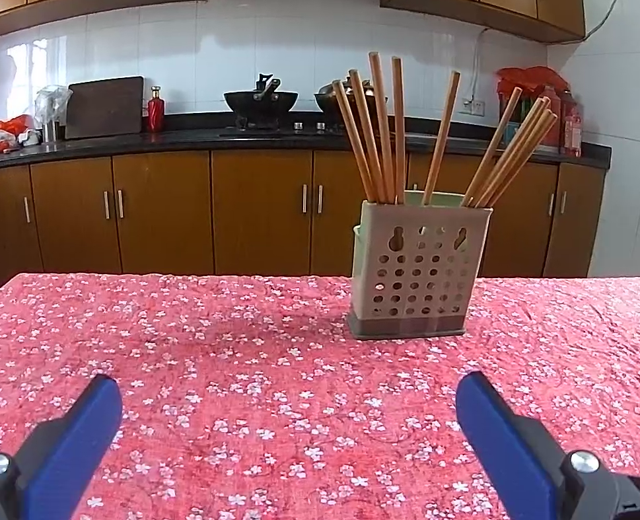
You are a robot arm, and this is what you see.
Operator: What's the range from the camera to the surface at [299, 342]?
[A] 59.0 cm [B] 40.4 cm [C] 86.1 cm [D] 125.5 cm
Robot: [B] 40.4 cm
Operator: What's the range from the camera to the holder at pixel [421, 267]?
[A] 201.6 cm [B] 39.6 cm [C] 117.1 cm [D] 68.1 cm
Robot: [B] 39.6 cm
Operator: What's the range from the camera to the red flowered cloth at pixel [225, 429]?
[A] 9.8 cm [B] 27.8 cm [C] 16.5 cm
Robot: [B] 27.8 cm
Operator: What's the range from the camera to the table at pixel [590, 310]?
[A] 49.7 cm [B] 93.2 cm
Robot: [A] 49.7 cm
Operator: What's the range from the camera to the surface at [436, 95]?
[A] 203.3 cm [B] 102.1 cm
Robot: [A] 203.3 cm
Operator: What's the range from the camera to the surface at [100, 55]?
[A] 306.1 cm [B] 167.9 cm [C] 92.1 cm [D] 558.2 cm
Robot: [B] 167.9 cm
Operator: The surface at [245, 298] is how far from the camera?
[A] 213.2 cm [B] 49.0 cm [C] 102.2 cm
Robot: [B] 49.0 cm
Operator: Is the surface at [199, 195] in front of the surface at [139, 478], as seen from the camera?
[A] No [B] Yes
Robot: [A] No
